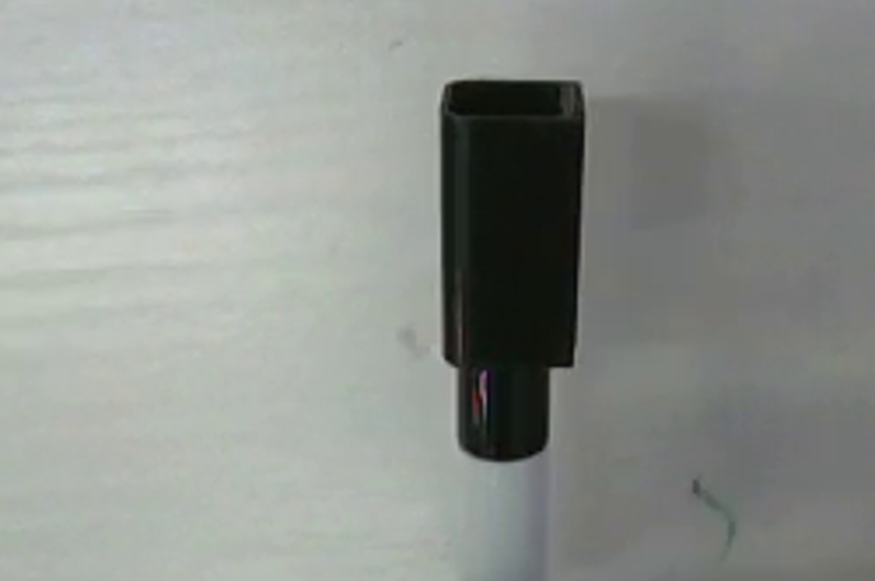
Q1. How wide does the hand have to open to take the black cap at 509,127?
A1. Roughly 1cm.

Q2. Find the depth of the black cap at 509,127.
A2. I'd say 11cm.

